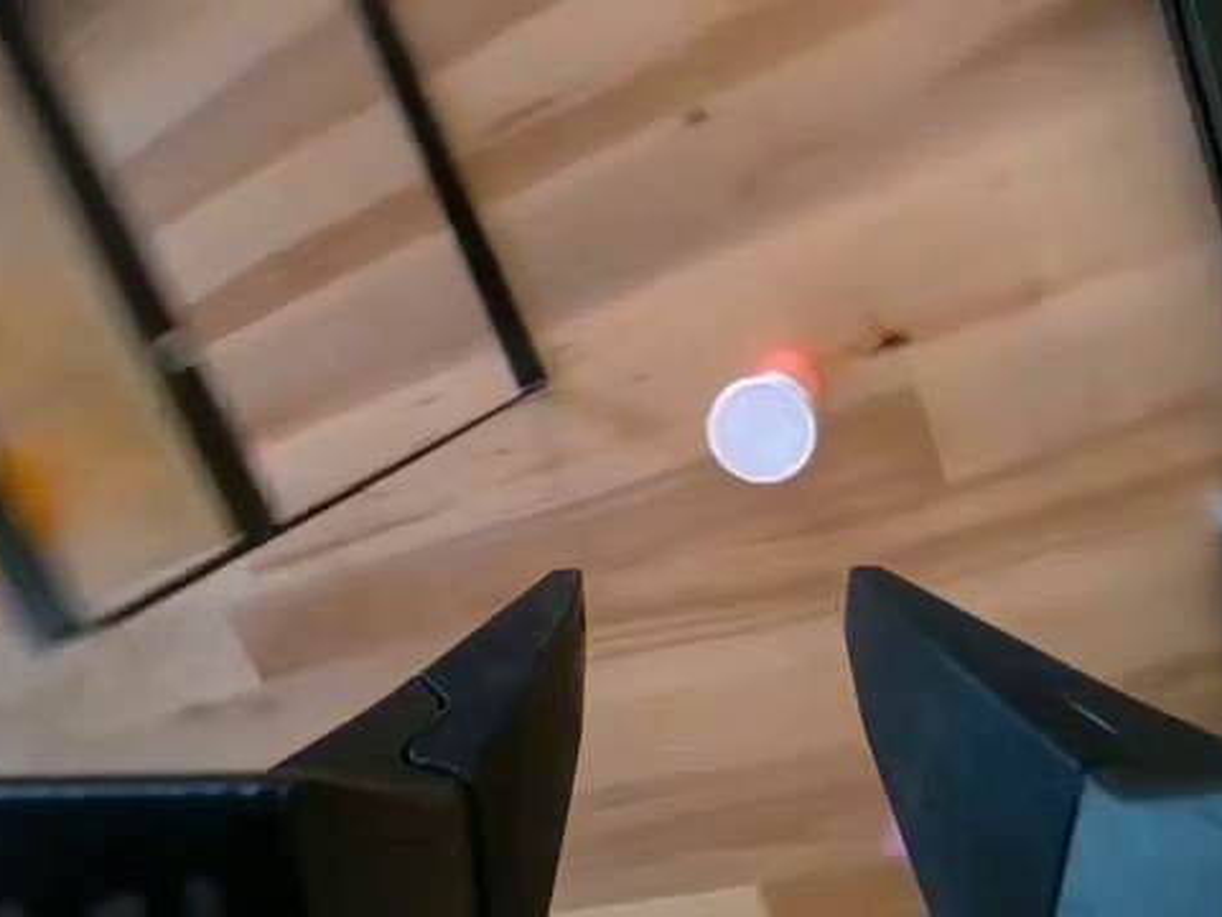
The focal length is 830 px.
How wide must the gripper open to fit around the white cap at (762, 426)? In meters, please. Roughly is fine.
0.03 m
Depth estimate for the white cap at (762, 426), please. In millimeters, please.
205 mm
